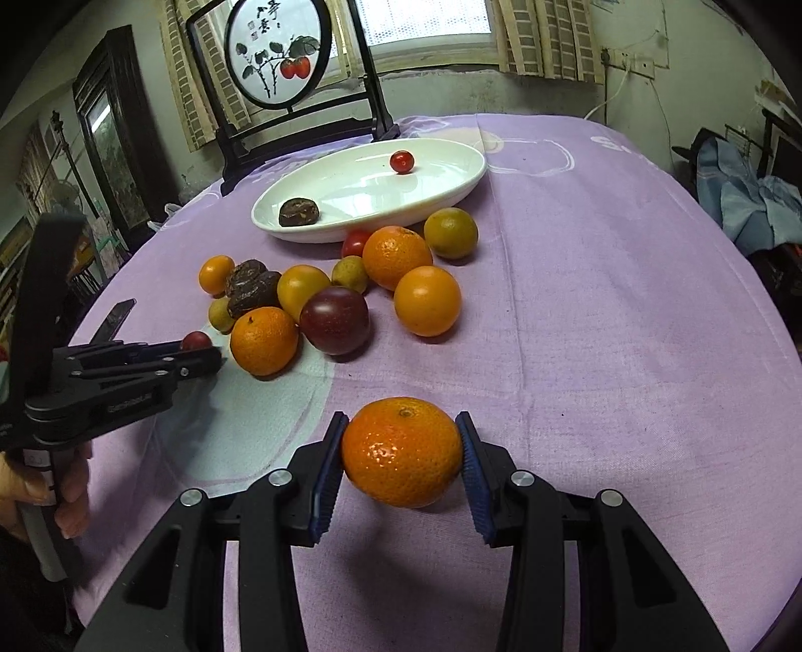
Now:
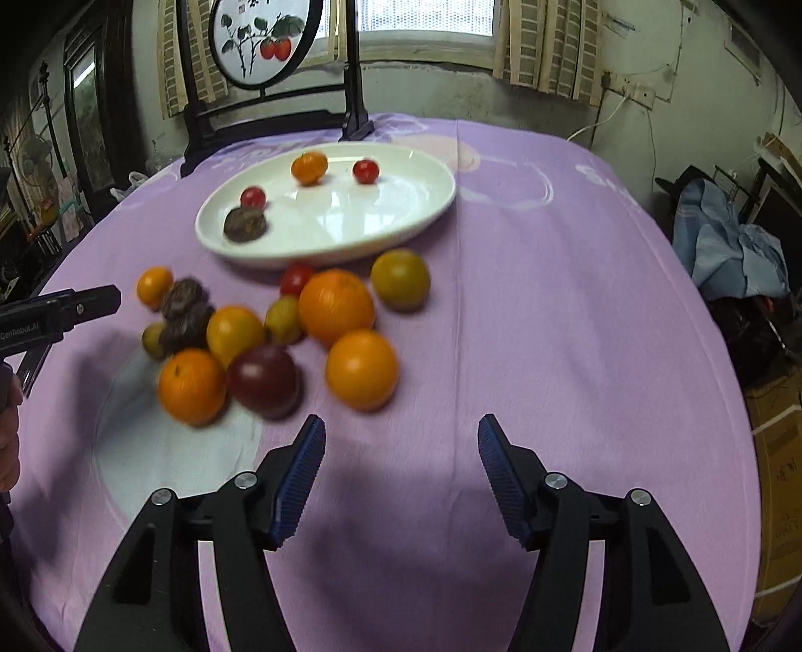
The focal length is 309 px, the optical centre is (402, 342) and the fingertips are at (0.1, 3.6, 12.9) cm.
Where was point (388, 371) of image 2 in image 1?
[453, 297]
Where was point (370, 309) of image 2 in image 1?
[428, 252]
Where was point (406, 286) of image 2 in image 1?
[457, 234]
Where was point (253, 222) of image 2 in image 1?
[307, 209]
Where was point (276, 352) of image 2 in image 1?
[348, 292]
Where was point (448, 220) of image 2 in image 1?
[483, 191]
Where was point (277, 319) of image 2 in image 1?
[344, 273]
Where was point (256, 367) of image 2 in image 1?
[330, 305]
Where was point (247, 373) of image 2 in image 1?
[321, 310]
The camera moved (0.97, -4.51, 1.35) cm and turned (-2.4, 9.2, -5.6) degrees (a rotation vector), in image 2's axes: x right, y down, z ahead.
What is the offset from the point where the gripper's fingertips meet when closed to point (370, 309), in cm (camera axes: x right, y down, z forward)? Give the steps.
Same point in image 1: (428, 252)
Lens distortion: small
Without the rotation = (428, 252) rotated by (2.4, -9.2, 5.6) degrees = (388, 239)
Shift in y = 239 - 309 = -70 px
Pixels from centre = 239 - 342 = -103 px
Depth = (focal length · move down - pixels from centre · move ahead) / shift = (309 · (-4.51) - (-103) · 1.35) / (-70) = (-1393.59 - (-139.05)) / (-70) = -1254.54 / (-70) = 17.9 cm
Right of the camera = (x - centre x) · depth / focal length = (370 - 402) · 17.9 / 309 = -1.9 cm
Down from the camera = (y - centre y) · depth / focal length = (309 - 342) · 17.9 / 309 = -1.9 cm
From the fingertips = (right, down, depth) - fingertips = (-1.9, -1.9, 17.9) - (0.1, 3.6, 12.9) = (-2.0, -5.5, 5.0) cm
Between the fingers? no
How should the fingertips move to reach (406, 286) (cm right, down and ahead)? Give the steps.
Same point in image 1: (457, 234)
Lens distortion: too large to triangulate
Depth by eye ≈ 18.4 cm
Right of the camera = (x - centre x) · depth / focal length = (406 - 402) · 18.4 / 309 = 0.2 cm
Down from the camera = (y - centre y) · depth / focal length = (286 - 342) · 18.4 / 309 = -3.3 cm
From the fingertips = (right, down, depth) - fingertips = (0.2, -3.3, 18.4) - (0.1, 3.6, 12.9) = (0.1, -6.9, 5.5) cm
Between the fingers? no
